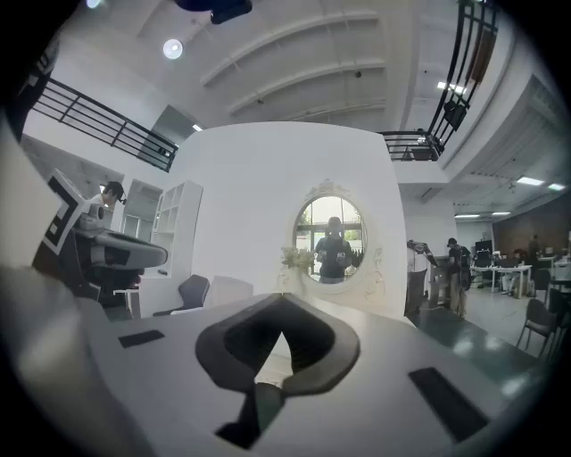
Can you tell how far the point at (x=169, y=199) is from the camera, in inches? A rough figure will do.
61 in
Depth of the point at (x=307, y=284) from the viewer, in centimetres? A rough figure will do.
78 cm
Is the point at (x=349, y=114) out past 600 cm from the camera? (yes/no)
no
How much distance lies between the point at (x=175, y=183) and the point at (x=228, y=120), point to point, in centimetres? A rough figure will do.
386 cm
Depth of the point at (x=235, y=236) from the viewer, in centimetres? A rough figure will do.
115 cm
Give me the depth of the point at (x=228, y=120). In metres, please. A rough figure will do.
4.13 m
